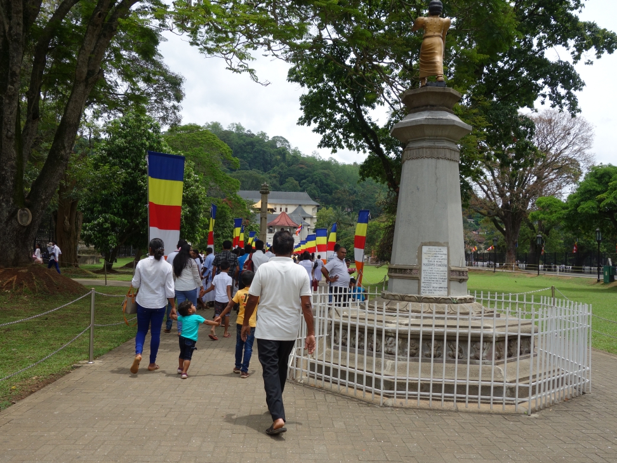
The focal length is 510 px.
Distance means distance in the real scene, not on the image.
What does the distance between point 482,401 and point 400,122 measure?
13.6ft

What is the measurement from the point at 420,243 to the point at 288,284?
314cm

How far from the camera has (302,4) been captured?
1153 cm

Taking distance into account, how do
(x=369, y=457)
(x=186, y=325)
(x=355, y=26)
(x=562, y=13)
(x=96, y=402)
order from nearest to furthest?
(x=369, y=457), (x=96, y=402), (x=186, y=325), (x=355, y=26), (x=562, y=13)

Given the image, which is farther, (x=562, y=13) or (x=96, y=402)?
(x=562, y=13)

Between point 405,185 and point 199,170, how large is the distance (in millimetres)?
34688

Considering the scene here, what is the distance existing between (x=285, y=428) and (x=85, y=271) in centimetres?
2478

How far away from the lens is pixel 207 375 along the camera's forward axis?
6.91 m

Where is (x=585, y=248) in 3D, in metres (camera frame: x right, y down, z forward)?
(28.57, 1.77, 53.43)

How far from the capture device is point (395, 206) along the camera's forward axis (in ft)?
67.8

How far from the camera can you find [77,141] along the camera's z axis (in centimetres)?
3002

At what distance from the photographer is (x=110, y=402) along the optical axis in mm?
5446

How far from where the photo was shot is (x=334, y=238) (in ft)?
63.2

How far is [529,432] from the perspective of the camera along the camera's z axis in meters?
5.07

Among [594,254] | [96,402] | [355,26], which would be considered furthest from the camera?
[594,254]

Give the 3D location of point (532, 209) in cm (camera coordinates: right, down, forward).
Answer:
(1830, -176, 4215)

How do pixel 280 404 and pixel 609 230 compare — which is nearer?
pixel 280 404

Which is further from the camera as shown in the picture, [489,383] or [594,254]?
[594,254]

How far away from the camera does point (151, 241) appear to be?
7182 millimetres

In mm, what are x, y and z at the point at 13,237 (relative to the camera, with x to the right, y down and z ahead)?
(-8232, 160, 14030)

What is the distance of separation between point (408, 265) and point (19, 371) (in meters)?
5.30

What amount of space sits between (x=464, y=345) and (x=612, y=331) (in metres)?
9.12

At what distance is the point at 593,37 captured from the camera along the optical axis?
21.8 meters
